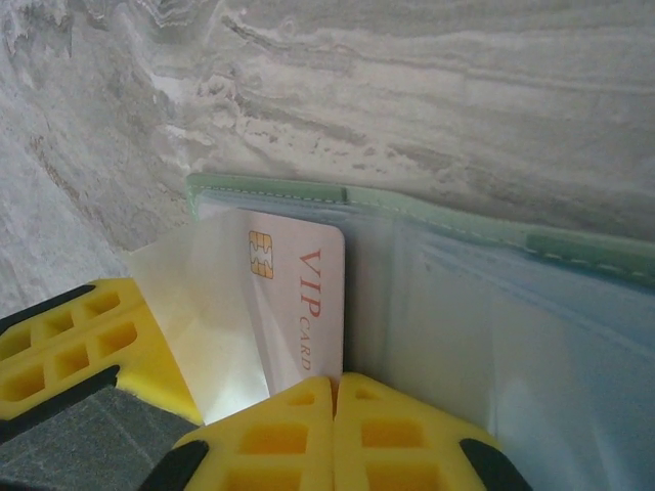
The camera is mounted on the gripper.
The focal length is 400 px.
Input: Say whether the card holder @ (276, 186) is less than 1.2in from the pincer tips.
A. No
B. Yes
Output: A
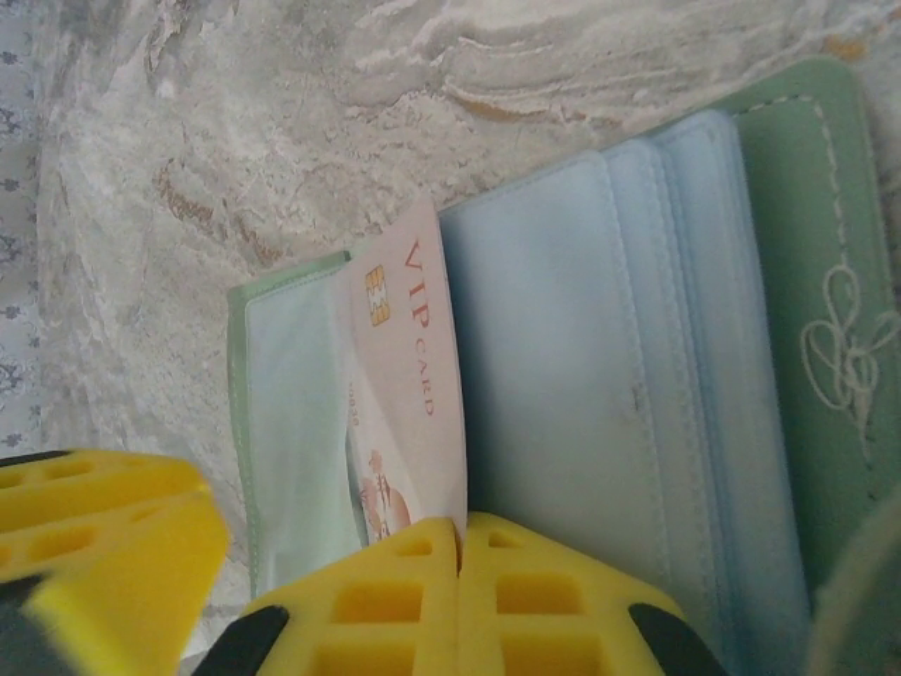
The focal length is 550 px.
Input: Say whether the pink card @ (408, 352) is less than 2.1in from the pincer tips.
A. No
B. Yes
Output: B
